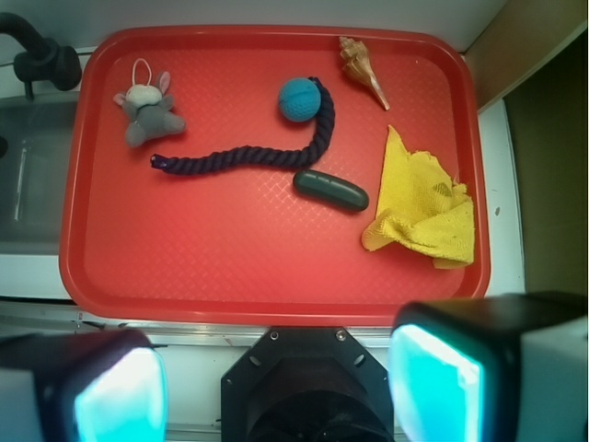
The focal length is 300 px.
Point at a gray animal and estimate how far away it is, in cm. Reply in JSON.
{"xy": [144, 103], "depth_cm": 27.3}
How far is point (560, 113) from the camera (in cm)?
24.9
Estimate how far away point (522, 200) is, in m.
0.302
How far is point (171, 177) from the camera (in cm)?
29.4
